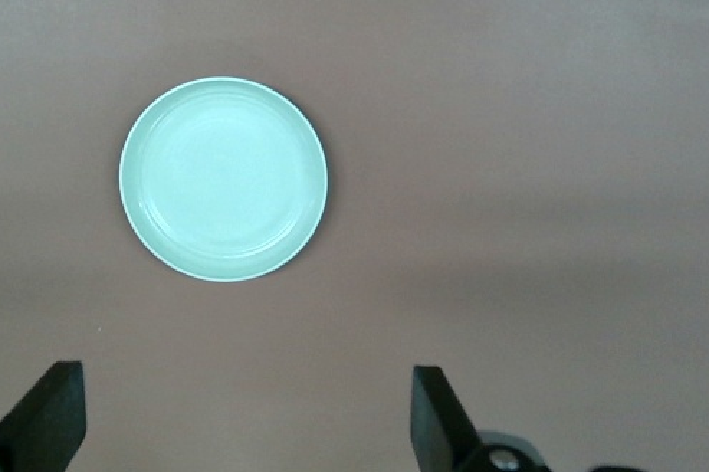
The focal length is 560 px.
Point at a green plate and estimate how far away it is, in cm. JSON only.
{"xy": [223, 169], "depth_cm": 54.9}
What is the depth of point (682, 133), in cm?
53.8
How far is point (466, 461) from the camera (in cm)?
10.9
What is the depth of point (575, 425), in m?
0.59
